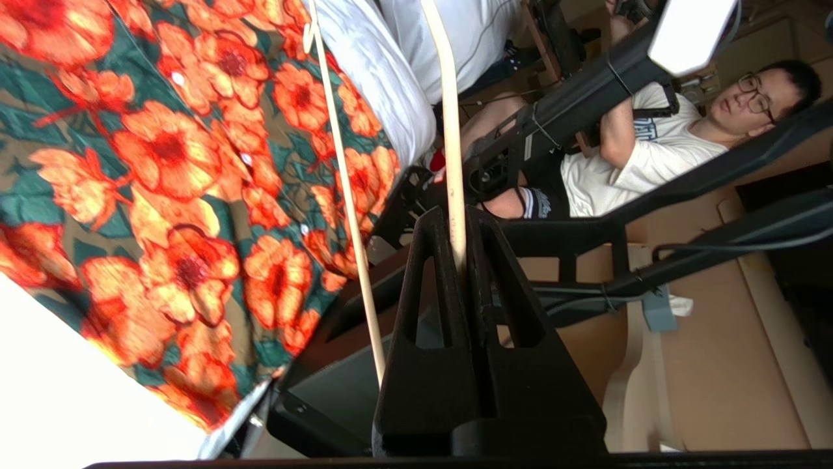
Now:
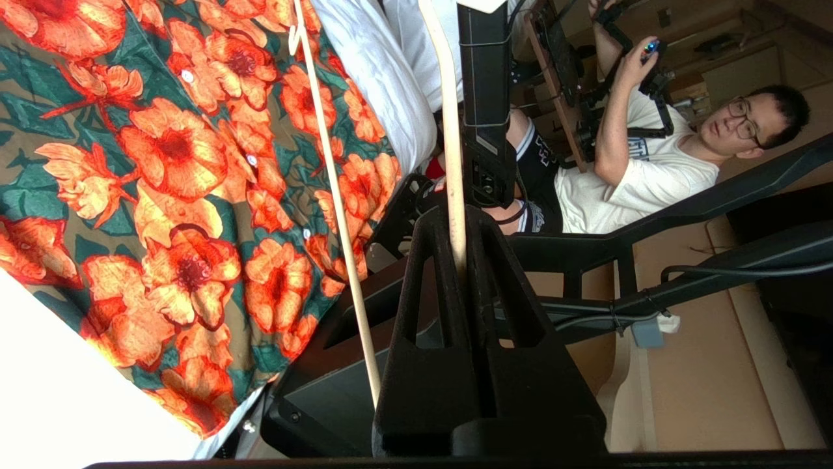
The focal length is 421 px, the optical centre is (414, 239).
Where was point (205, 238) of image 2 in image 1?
[202, 237]
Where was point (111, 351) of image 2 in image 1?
[112, 350]
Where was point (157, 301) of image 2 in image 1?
[157, 301]
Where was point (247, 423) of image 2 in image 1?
[254, 417]
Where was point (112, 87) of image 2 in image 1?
[103, 92]
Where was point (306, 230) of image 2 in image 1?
[303, 226]
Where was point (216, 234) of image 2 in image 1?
[213, 233]
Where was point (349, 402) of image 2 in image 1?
[353, 392]
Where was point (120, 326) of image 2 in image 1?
[120, 326]
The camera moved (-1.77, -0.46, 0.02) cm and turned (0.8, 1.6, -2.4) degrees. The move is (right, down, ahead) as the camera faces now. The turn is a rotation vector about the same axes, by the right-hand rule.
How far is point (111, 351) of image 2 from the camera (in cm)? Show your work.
Same point in image 1: (112, 350)
Lens distortion: small
Without the rotation = (112, 350) rotated by (-0.8, -1.6, 2.4) degrees = (88, 345)
Disparity in x = 88 - 111 = -23 px
Pixels from centre = 88 - 414 = -326 px
Depth = (focal length × move right - pixels from centre × move ahead) / disparity = (421 × (-1.77) - (-326) × 0.02) / (-23) = (-745.17 - (-6.52)) / (-23) = -738.65 / (-23) = 32.1 cm
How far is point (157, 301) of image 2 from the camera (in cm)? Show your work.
Same point in image 1: (157, 301)
Lens distortion: small
Without the rotation = (157, 301) rotated by (-0.8, -1.6, 2.4) degrees = (137, 297)
Disparity in x = 137 - 157 = -20 px
Pixels from centre = 137 - 414 = -277 px
Depth = (focal length × move right - pixels from centre × move ahead) / disparity = (421 × (-1.77) - (-277) × 0.02) / (-20) = (-745.17 - (-5.54)) / (-20) = -739.63 / (-20) = 37.0 cm
